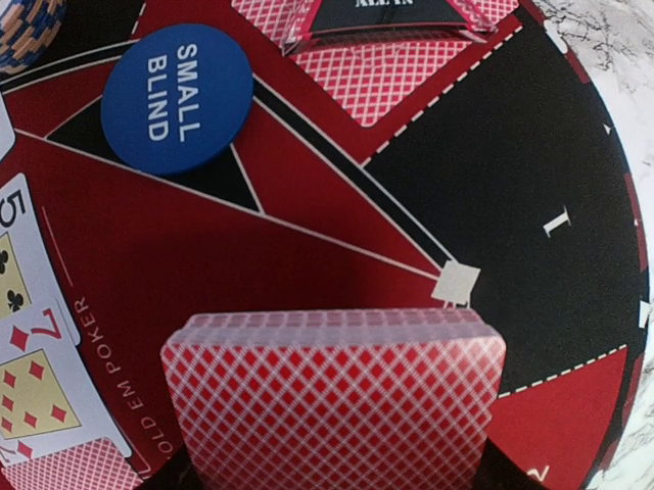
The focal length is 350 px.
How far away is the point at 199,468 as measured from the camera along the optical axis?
6.1 cm

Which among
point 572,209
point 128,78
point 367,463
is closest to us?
point 367,463

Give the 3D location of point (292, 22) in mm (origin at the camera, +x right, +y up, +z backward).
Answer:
(-12, 68, -86)

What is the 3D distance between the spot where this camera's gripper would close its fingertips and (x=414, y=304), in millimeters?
45

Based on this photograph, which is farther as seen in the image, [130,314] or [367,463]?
[130,314]

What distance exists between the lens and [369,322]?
0.207ft

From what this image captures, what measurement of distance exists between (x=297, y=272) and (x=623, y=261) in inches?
5.22

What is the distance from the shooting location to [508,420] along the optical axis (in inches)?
4.24

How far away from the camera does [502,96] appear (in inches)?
3.88

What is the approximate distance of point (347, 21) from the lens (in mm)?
87

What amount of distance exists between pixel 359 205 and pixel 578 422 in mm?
135

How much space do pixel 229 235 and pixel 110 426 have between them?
8.2 centimetres

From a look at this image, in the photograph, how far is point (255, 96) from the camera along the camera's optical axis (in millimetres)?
91

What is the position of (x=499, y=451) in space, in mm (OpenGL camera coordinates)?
(37, -45, -63)

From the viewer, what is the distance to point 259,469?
0.060m

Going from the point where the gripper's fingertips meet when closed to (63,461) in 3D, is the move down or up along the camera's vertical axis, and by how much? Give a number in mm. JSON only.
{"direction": "down", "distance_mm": 31}

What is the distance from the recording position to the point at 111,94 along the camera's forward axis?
83mm

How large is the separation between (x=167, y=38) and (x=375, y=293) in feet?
0.331

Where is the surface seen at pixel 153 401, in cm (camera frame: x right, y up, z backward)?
(-5.8, -4.8, -9.4)

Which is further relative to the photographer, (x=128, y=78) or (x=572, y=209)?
(x=572, y=209)

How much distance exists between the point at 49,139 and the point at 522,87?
16.3 cm

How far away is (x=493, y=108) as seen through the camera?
3.88 inches

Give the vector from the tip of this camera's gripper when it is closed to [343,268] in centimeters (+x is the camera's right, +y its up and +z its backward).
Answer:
(0.2, 4.8, -0.4)

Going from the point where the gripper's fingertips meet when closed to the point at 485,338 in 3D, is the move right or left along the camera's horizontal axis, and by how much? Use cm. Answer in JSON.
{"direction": "right", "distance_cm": 2.5}

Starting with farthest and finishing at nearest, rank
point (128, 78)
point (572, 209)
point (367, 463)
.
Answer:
point (572, 209), point (128, 78), point (367, 463)
